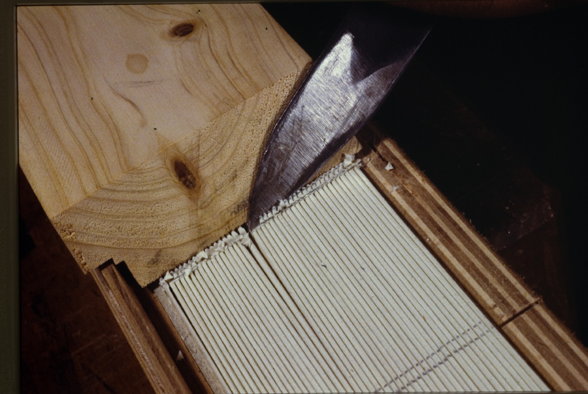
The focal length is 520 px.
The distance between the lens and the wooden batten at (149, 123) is 10.6 cm.
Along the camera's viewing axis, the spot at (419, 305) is 10.4 cm out.
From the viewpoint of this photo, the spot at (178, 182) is 10.6 cm away.
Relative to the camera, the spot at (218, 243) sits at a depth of 11.2 cm.
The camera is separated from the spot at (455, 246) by 10.6 cm.
